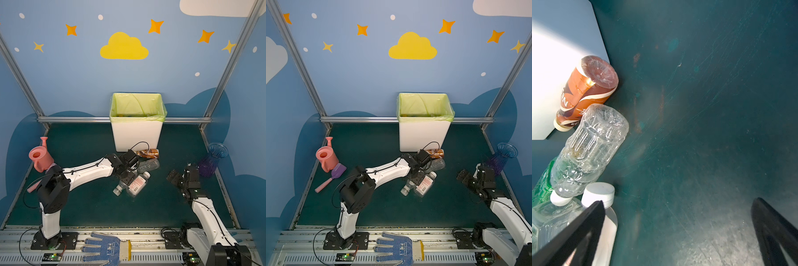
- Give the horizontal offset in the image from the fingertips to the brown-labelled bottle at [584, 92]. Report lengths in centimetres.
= left 12.2
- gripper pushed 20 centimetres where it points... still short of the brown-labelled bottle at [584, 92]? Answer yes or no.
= no
